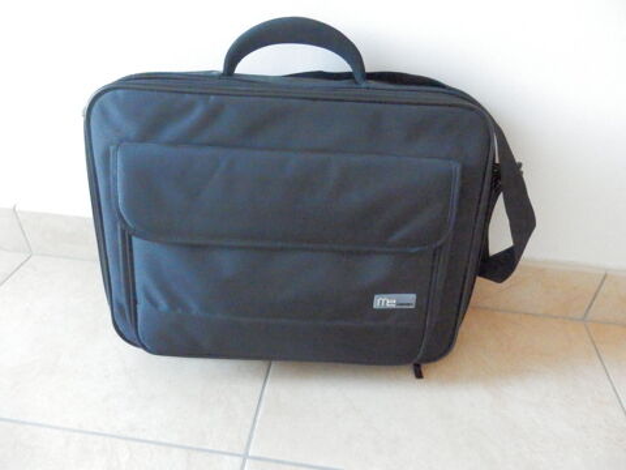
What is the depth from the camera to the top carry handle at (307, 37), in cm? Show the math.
Edges: (224, 58), (365, 66)
Physical size parallel to the image plane ≈ 14.2 cm
Apparent size = sqrt((365 - 224)^2 + (66 - 58)^2) = 141 px
Focal length ≈ 450 px
Depth = focal length * physical size / apparent size = 450 * 14.2 / 141 = 45.3 cm
